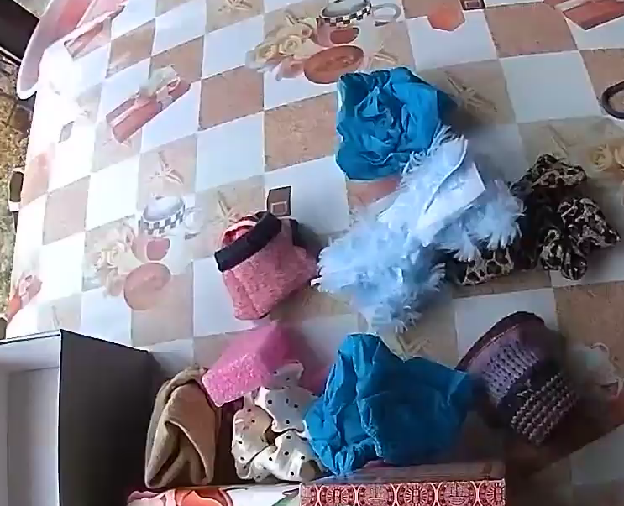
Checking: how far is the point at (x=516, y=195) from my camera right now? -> About 0.305 m from the camera.
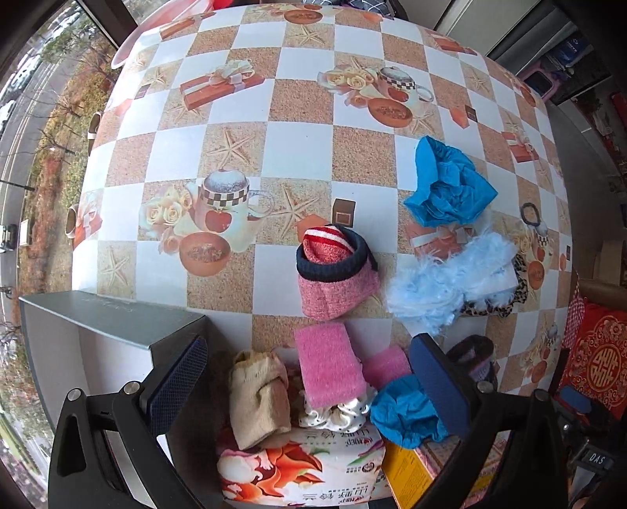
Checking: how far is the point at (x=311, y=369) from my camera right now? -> About 0.167 m from the camera.
